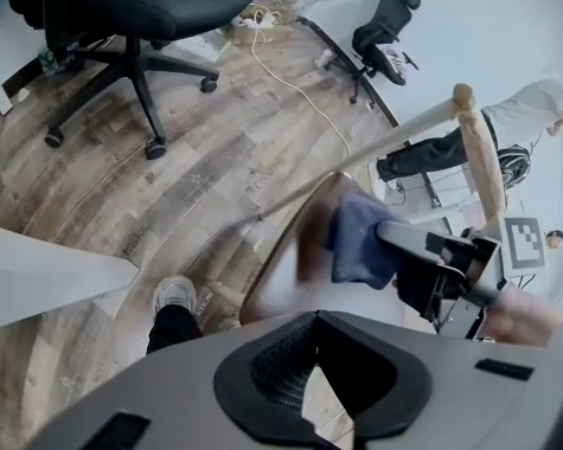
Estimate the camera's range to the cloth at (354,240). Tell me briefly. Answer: The depth is 7.8 inches.
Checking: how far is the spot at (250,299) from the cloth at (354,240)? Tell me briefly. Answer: Looks like 5.6 inches.
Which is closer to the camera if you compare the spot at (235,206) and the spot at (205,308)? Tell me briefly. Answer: Closer: the spot at (205,308)
